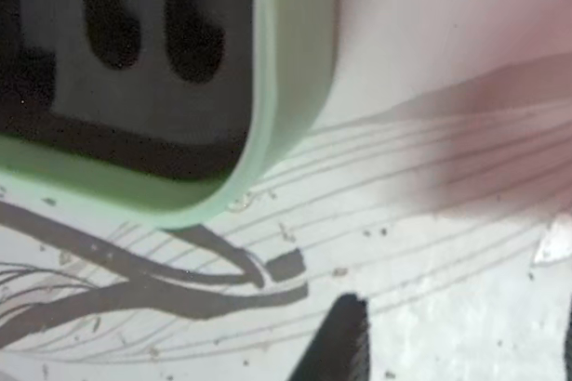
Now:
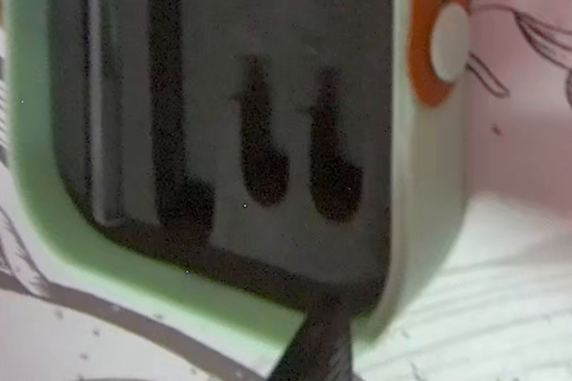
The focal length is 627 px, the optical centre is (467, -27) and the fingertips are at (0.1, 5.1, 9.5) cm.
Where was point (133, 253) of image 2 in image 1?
out of view
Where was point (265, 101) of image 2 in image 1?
out of view
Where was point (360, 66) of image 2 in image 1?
out of view
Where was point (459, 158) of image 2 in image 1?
[330, 17]
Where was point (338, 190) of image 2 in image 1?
[197, 51]
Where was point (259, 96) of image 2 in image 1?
out of view
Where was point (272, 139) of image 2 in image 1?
out of view
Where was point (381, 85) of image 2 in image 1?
out of view
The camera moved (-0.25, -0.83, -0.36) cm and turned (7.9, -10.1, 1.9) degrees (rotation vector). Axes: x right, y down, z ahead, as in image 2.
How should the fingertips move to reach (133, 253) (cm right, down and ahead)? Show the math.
Same point in image 1: out of view, so can't triangulate
Depth by eye ≈ 13.4 cm
Right of the camera ≈ -7.2 cm
Down from the camera ≈ 5.6 cm
From the fingertips = (right, down, depth) − fingertips = (-7.2, 5.6, 13.4) − (0.1, 5.1, 9.5) = (-7.3, 0.5, 3.9) cm
If I closed now, would that point be between the fingertips? no
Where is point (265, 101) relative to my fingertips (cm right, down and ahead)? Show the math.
Same point in image 1: out of view, so can't triangulate
Depth by eye ≈ 12.1 cm
Right of the camera ≈ -3.9 cm
Down from the camera ≈ 2.3 cm
From the fingertips = (right, down, depth) − fingertips = (-3.9, 2.3, 12.1) − (0.1, 5.1, 9.5) = (-4.0, -2.8, 2.6) cm
If I closed now, would that point be between the fingertips? no
